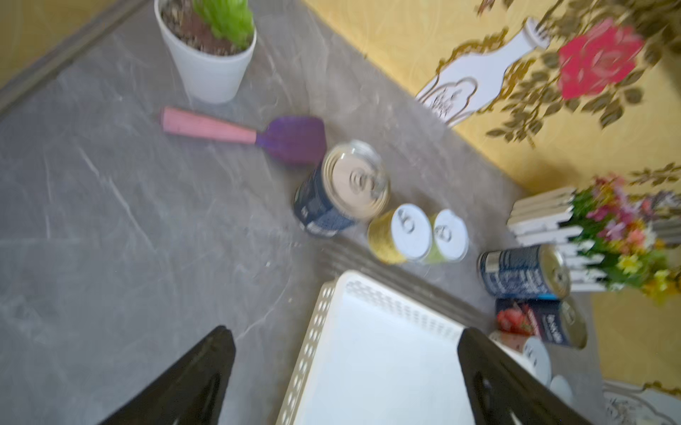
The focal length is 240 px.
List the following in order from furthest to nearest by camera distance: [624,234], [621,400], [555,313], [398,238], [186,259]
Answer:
[621,400] > [624,234] > [555,313] > [398,238] > [186,259]

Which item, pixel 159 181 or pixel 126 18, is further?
pixel 126 18

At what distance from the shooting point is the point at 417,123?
20.04 inches

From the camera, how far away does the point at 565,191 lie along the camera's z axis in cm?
50.2

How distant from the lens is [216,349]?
0.285 feet

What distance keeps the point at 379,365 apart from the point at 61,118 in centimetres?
44.9

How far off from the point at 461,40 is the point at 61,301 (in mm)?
636

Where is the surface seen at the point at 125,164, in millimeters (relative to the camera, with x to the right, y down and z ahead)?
(-234, -42, 255)

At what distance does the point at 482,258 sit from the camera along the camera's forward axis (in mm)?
474

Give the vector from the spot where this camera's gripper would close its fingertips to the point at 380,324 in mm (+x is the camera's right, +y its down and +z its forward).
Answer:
(54, 109, 244)

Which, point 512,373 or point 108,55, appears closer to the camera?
point 512,373

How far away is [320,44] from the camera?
43.9cm

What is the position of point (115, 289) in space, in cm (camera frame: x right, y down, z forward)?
(-21.7, 7.5, 22.6)

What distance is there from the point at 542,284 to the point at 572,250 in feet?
0.675

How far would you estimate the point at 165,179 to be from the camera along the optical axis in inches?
10.58

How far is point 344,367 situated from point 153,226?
0.888ft

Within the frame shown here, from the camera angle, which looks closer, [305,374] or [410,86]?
[305,374]

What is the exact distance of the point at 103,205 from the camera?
0.238 m

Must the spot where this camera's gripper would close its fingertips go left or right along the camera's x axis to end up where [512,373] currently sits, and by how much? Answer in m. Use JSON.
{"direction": "right", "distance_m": 0.049}

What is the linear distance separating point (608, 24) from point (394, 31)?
0.327 meters

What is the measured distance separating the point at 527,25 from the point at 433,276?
423mm

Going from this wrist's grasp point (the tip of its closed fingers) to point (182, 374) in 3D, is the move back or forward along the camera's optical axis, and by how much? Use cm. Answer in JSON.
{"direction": "back", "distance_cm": 2.5}

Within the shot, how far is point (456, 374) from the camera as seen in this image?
0.377m

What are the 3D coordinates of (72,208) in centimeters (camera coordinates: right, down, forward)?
(-25.9, 0.2, 22.7)

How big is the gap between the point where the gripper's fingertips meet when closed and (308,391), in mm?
175

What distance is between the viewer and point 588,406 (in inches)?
20.36

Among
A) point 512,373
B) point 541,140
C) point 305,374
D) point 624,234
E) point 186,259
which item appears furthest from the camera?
point 541,140
